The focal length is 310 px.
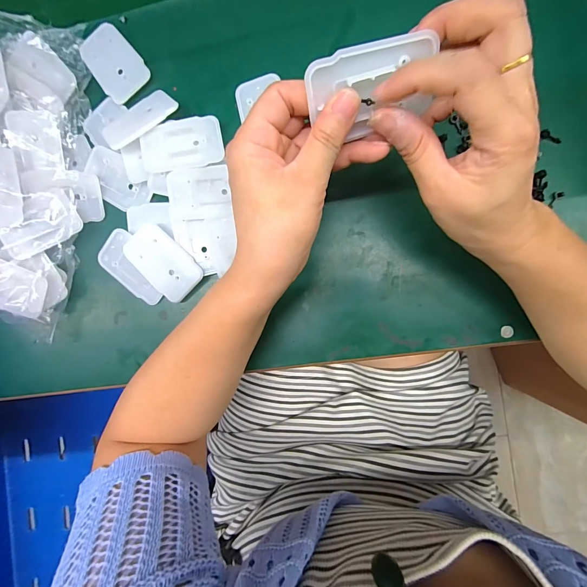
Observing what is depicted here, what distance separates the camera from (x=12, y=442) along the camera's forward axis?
0.627 m

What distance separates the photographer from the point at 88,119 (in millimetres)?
299

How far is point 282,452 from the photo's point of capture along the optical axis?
1.202 feet

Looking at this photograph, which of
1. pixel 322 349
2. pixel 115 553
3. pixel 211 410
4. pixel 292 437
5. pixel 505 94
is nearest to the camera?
pixel 505 94

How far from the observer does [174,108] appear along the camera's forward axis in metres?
0.271

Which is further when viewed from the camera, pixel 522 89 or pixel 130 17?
pixel 130 17

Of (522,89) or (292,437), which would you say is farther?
(292,437)

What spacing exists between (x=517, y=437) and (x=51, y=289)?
122.6cm

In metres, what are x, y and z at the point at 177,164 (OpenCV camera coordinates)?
(-0.099, -0.110, 0.268)

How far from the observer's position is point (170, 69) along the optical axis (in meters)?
0.288

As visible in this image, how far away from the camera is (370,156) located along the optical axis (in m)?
0.186

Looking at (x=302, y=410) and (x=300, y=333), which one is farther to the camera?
(x=302, y=410)

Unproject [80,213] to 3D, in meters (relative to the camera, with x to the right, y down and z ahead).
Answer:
(-0.199, -0.075, 0.292)

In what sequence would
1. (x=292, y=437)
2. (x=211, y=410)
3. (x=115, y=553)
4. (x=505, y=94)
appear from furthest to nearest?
(x=292, y=437)
(x=211, y=410)
(x=115, y=553)
(x=505, y=94)

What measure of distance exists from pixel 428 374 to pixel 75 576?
0.325m

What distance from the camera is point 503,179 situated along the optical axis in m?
0.157

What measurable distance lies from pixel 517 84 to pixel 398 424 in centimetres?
32.8

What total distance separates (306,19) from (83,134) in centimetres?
23.0

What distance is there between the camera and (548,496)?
946 millimetres

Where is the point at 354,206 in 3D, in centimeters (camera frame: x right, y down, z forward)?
(5.4, -7.7, 27.3)

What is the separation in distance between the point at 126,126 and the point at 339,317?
0.255m

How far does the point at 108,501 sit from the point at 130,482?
0.014 m

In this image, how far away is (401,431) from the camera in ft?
1.176
